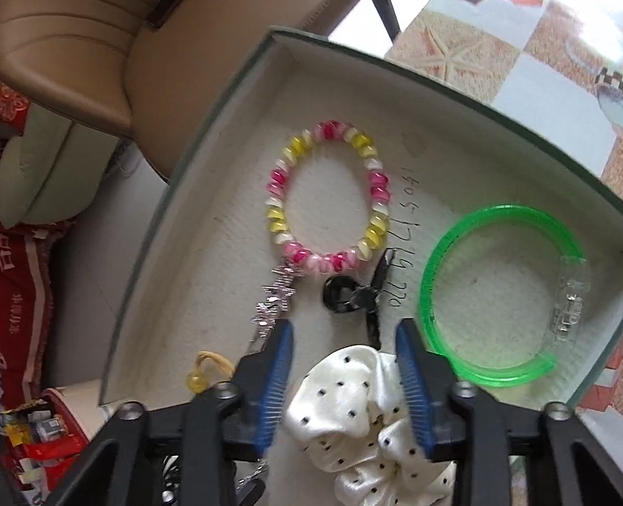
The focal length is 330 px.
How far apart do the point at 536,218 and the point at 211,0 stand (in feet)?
1.76

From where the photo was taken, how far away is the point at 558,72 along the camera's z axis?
0.11 meters

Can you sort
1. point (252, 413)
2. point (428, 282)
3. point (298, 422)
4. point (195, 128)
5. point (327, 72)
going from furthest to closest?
1. point (195, 128)
2. point (327, 72)
3. point (428, 282)
4. point (298, 422)
5. point (252, 413)

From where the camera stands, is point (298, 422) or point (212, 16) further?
point (212, 16)

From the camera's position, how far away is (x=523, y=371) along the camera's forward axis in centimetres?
11.0

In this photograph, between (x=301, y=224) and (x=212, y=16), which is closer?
(x=301, y=224)

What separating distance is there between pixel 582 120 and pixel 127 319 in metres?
0.28

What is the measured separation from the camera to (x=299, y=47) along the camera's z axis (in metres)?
0.14

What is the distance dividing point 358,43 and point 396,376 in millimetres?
878

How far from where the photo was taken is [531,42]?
0.12m

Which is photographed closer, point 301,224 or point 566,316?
point 566,316

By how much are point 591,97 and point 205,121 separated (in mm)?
205

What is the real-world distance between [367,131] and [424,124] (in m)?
0.03

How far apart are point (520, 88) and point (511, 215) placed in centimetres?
7.2

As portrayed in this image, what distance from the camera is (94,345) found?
122.9 cm

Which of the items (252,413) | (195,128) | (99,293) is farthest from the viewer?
(99,293)

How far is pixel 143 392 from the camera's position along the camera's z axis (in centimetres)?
21.8

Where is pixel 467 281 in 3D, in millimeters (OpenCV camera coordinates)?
(67, 13, 128)

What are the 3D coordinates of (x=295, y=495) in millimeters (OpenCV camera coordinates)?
(-14, 149, 160)

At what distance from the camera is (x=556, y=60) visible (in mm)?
112

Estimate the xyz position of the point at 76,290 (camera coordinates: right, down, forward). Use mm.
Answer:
(-1163, 186, 1289)

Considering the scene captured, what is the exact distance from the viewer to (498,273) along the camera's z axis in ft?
0.40

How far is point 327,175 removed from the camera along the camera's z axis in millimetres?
156
